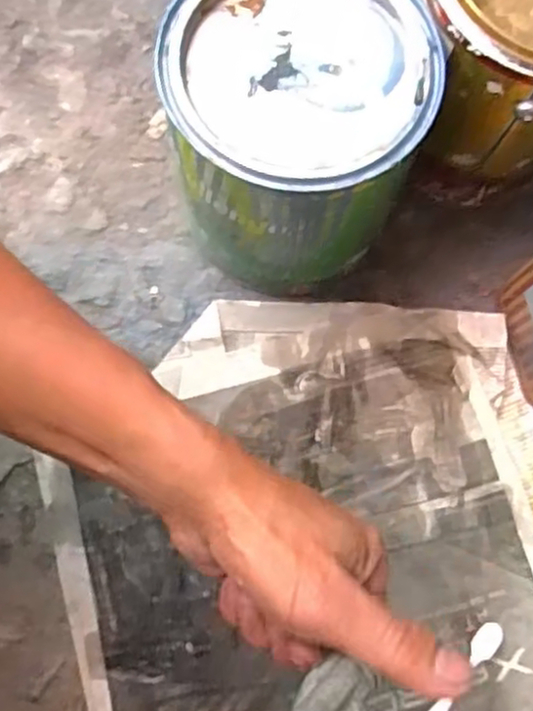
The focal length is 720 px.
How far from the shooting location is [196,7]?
409mm

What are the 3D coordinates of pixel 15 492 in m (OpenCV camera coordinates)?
(-0.180, 0.096, 0.545)

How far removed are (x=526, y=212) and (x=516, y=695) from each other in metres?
0.37

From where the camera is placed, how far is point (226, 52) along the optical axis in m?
0.41

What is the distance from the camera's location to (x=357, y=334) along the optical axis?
557mm

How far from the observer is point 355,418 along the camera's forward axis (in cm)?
55.1

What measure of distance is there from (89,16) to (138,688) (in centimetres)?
54.0

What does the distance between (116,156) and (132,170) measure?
18mm

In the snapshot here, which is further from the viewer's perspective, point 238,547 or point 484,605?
point 484,605

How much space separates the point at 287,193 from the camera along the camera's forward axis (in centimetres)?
39.4

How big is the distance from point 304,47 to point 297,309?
203 mm

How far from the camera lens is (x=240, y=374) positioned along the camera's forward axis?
552 millimetres

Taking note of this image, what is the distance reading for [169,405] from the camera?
0.999 feet

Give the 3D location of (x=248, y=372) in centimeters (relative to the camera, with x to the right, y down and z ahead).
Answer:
(-1.3, 1.2, 55.3)

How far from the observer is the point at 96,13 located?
62.8 cm

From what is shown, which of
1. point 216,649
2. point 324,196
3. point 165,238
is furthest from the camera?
point 165,238

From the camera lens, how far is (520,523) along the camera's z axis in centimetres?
52.9

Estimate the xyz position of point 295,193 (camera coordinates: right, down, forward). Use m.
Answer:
(0.016, -0.089, 0.392)

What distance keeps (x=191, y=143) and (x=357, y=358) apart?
234 mm

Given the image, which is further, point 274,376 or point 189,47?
point 274,376

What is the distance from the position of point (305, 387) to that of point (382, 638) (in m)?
0.28

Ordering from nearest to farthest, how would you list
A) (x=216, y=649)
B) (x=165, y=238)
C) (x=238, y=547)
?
(x=238, y=547) → (x=216, y=649) → (x=165, y=238)

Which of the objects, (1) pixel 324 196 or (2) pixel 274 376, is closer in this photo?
(1) pixel 324 196
